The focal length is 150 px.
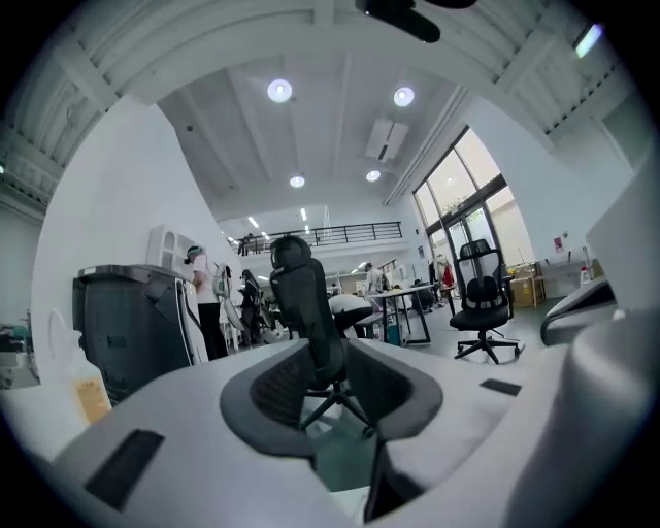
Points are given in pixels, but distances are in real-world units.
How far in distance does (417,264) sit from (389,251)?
4.250 feet

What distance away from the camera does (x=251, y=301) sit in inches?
117.42

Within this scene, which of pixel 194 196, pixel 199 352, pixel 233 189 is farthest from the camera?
pixel 233 189

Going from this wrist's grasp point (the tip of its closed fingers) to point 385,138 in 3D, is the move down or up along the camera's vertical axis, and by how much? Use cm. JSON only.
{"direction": "up", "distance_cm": 391.9}

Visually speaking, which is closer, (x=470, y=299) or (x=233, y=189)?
(x=470, y=299)

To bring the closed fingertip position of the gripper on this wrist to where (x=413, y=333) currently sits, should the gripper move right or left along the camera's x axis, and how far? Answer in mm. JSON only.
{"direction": "right", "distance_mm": 1282}

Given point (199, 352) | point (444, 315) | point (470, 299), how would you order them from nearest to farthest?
point (199, 352), point (470, 299), point (444, 315)

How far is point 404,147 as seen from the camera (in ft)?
14.50

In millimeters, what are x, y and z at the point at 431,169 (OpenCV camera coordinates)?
(3543, -3282, 4339)

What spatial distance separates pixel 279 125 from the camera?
3.69 metres

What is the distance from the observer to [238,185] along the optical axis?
5.46 meters

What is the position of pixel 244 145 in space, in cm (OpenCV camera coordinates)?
(-275.3, -389.3, 402.7)

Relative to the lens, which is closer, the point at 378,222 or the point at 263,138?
the point at 263,138

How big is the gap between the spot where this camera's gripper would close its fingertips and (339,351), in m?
0.70

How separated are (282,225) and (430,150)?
6448 mm

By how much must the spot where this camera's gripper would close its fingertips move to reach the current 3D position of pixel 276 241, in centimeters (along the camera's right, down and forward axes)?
(-28.7, -17.5, 70.0)

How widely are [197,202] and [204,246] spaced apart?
829 mm

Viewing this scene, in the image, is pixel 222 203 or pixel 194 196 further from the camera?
pixel 222 203

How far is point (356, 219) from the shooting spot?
6585mm

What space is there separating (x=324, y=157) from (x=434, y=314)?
237.50 inches

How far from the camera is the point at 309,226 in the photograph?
7138 millimetres

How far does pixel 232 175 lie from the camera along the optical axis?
15.748 feet

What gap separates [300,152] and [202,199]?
3847 millimetres

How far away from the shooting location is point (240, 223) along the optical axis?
21.462 ft

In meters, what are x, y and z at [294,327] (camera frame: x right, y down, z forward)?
(-0.193, 0.353, 0.826)

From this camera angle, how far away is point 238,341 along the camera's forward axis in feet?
9.17

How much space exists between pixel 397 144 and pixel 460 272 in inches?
189.56
